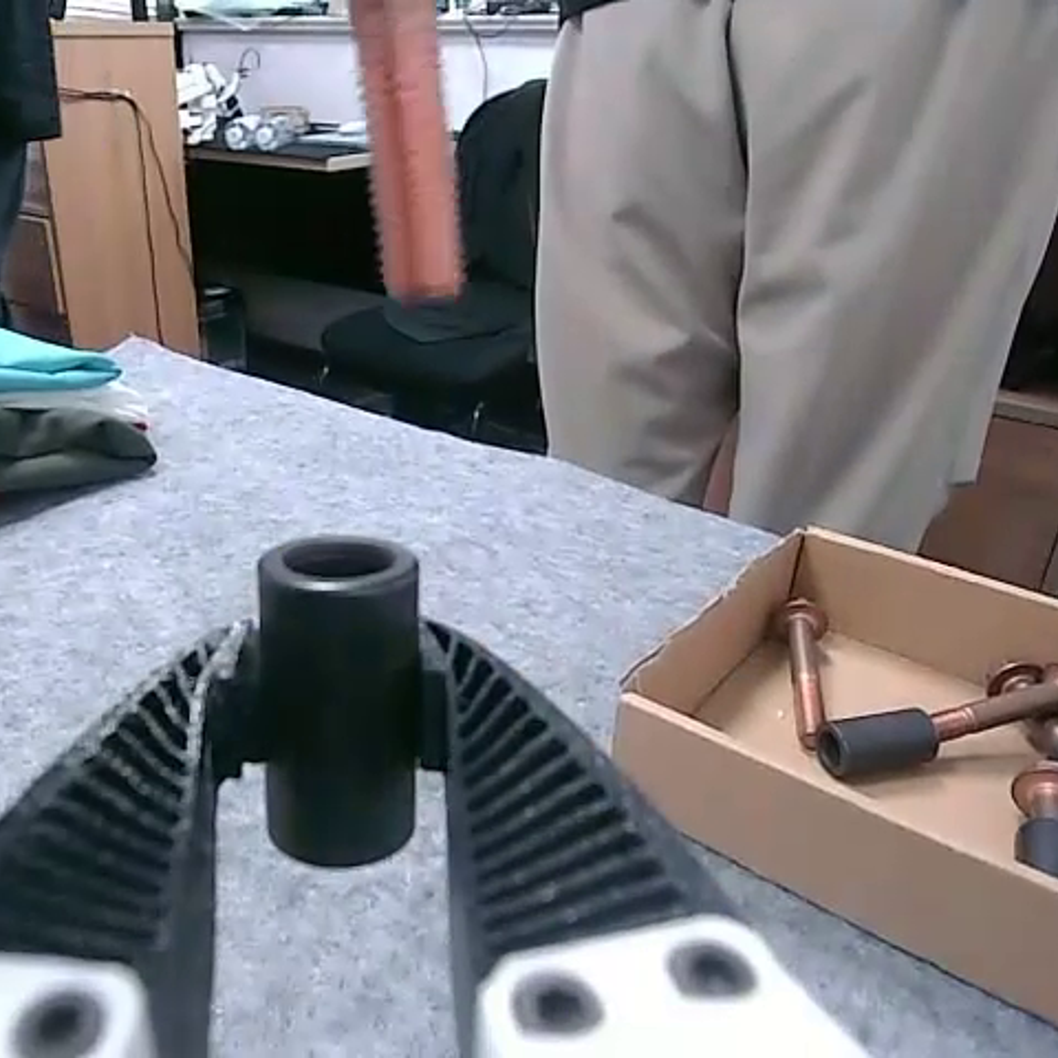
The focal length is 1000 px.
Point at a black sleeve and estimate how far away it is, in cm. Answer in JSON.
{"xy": [338, 702], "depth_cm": 12.4}
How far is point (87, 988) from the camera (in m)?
0.074
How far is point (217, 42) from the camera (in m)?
2.914
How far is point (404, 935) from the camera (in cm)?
27.0
